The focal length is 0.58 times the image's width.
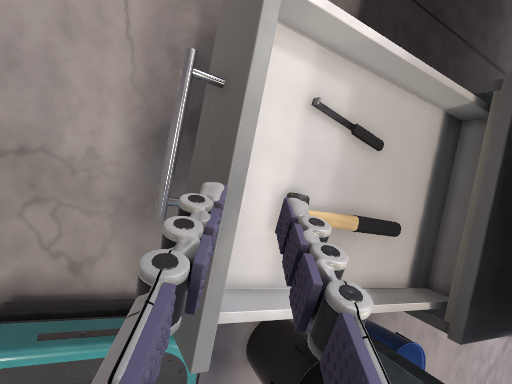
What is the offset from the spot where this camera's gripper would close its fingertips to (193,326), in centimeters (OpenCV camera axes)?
(-5.6, 10.7, 12.8)

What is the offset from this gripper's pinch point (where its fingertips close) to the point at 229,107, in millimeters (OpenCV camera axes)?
(-23, -97, 136)

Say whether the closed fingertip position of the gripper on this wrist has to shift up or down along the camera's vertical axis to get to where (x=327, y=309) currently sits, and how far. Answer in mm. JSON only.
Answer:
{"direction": "down", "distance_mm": 20}

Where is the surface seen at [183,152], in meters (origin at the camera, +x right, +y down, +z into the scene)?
(-0.197, -0.107, 0.815)

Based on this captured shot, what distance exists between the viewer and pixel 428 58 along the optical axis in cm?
127.0

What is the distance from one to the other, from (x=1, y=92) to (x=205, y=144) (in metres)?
0.573

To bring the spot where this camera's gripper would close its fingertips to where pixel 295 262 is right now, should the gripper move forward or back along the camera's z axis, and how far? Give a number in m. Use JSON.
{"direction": "back", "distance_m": 0.025}

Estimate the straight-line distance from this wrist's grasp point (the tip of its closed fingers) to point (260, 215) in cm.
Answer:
23.3

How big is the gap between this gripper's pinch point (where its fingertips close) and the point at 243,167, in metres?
0.125

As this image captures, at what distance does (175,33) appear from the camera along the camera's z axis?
769 millimetres

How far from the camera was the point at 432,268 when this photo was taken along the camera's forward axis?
581 mm

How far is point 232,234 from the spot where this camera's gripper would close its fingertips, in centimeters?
12.5

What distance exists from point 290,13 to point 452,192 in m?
0.456

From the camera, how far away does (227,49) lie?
315mm

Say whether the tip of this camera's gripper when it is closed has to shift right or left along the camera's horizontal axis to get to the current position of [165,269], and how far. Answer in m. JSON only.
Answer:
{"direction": "left", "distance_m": 0.024}

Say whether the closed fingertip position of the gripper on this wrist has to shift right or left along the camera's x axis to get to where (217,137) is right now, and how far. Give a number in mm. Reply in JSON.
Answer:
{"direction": "left", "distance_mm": 36}

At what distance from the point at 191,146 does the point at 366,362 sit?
0.795 meters

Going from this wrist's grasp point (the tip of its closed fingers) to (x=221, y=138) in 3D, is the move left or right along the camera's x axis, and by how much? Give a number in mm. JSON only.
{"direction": "left", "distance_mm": 31}

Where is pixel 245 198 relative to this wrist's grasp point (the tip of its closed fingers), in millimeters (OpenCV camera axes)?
(-11, -9, 219)

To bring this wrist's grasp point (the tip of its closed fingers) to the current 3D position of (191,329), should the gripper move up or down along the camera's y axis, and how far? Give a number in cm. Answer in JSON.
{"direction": "down", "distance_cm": 11.1}
